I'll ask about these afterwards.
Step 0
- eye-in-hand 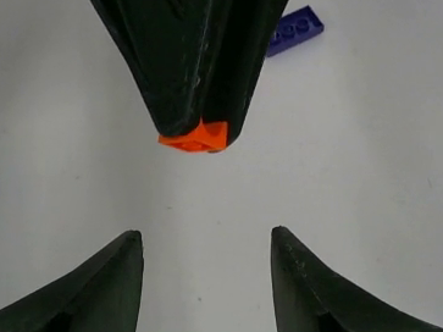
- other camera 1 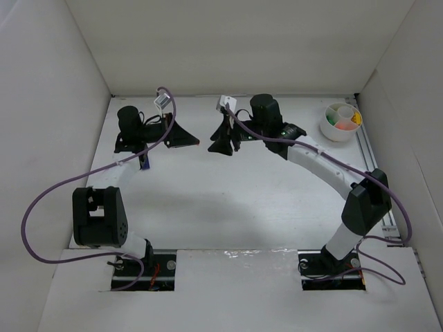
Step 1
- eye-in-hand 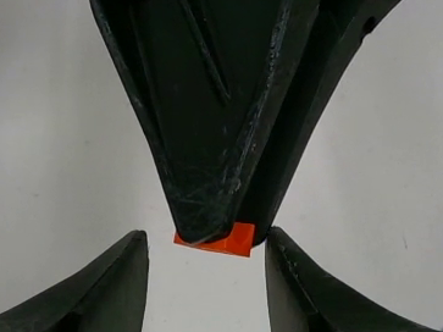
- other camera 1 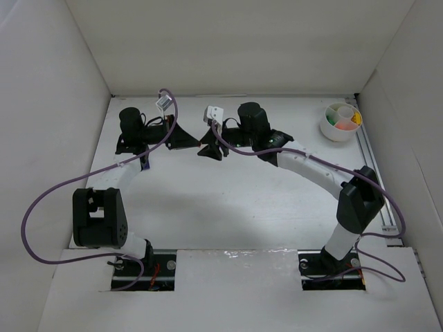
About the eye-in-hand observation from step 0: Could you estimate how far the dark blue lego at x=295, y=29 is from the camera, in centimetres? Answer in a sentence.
It's 48.0 centimeters away.
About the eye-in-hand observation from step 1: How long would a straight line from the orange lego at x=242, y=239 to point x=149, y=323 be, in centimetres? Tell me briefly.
26.1 centimeters
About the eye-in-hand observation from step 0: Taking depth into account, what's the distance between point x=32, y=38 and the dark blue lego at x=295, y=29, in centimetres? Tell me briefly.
Looks like 28.7 centimeters.
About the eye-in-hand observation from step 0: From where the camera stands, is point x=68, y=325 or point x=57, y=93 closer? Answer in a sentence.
Pretty sure it's point x=68, y=325.
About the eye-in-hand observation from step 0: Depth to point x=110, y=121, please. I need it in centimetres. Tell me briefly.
Close to 47.3 centimeters.
